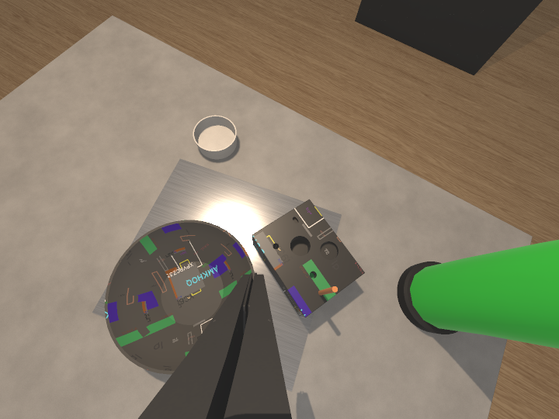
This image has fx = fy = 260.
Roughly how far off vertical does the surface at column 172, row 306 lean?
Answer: Around 90°.
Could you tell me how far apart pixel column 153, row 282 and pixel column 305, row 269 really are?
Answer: Around 7in.
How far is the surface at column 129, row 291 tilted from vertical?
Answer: Around 41°.
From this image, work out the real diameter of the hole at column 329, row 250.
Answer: Around 1in.
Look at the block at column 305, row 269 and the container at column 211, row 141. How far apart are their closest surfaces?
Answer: Around 6in.
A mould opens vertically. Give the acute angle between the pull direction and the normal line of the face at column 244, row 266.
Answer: Around 54°.
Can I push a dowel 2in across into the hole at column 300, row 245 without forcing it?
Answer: Nope.
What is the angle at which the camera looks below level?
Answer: Around 69°.
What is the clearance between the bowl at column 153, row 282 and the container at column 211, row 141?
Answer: Around 5in.
